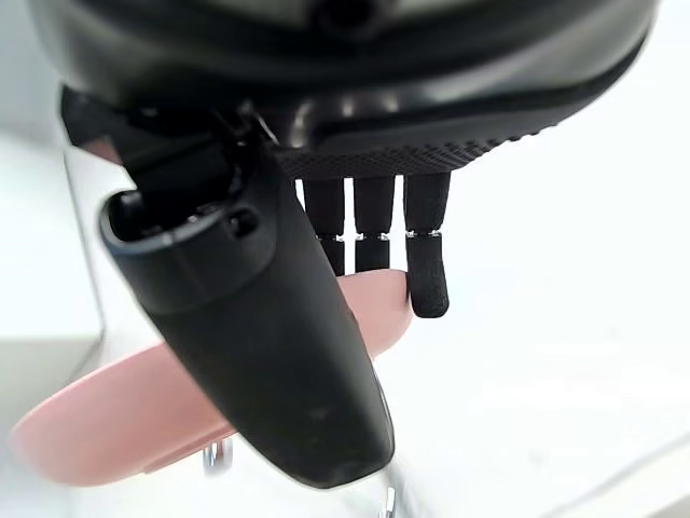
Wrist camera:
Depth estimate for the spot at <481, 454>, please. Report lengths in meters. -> ~0.417 m
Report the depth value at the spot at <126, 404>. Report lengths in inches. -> ~3.5 in
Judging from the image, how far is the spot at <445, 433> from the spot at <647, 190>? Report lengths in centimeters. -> ~39.0 cm
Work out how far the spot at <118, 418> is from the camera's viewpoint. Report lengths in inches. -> ~3.6 in
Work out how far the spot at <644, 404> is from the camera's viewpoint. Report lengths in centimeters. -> ~34.6 cm
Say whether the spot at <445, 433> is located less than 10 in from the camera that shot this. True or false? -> false
